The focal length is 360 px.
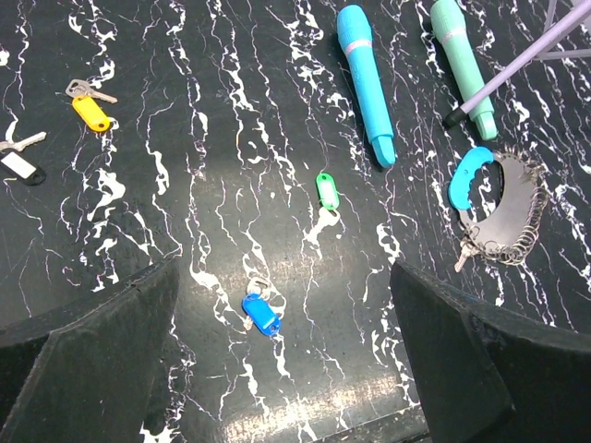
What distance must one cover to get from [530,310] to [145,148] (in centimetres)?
50.9

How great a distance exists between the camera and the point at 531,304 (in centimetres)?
45.7

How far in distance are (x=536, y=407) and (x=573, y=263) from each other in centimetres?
55.6

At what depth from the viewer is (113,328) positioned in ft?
0.305

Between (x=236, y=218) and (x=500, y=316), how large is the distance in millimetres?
333

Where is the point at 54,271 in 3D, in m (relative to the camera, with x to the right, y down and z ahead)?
(-0.223, 0.045, 0.341)

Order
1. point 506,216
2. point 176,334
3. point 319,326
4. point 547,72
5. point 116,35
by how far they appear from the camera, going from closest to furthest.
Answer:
point 176,334 < point 319,326 < point 116,35 < point 506,216 < point 547,72

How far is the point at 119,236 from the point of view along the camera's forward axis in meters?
0.365

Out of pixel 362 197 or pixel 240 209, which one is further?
pixel 362 197

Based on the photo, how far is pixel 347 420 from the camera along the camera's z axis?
0.361 meters

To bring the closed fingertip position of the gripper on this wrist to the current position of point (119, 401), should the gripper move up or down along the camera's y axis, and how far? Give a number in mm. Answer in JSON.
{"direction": "down", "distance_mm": 30}

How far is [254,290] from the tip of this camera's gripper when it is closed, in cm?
23.8

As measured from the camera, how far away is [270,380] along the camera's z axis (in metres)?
0.356

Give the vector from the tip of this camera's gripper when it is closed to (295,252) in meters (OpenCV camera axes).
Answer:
(0.009, 0.013, 0.255)

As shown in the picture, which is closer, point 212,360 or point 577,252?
point 212,360

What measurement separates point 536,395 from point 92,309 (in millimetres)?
96

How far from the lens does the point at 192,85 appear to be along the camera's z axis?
442 millimetres

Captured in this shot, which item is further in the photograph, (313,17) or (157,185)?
(313,17)

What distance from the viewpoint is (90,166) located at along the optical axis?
38.1 centimetres

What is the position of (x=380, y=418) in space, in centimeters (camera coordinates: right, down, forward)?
(9.6, 20.1, 37.1)

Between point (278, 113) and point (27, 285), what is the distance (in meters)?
0.329

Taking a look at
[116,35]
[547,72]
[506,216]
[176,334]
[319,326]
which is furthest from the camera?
[547,72]

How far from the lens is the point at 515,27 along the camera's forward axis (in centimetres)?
63.9

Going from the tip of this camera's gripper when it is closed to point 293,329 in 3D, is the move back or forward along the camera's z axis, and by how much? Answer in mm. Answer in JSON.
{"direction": "forward", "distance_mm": 227}

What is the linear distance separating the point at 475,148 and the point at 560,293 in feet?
0.739

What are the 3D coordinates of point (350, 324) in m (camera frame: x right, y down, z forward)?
(0.067, 0.109, 0.393)

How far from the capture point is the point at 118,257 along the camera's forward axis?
35.9cm
